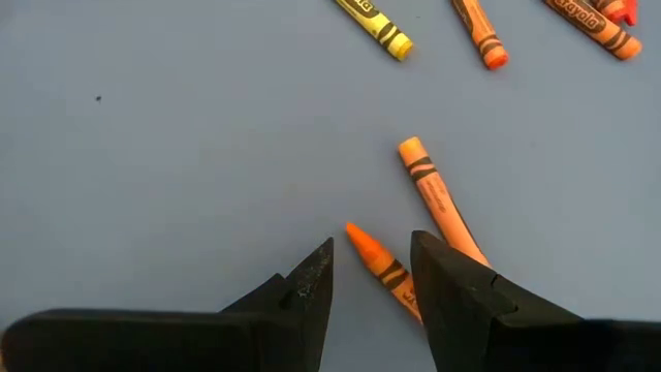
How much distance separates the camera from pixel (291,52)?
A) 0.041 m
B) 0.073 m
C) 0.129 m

C)

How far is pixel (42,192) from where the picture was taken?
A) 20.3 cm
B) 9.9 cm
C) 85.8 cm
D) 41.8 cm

B)

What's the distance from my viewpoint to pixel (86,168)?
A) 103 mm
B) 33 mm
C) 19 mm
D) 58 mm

A)

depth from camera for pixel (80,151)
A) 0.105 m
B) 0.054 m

A)

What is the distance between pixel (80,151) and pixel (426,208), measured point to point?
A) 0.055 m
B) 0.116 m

B)

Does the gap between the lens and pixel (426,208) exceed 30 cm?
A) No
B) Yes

A)

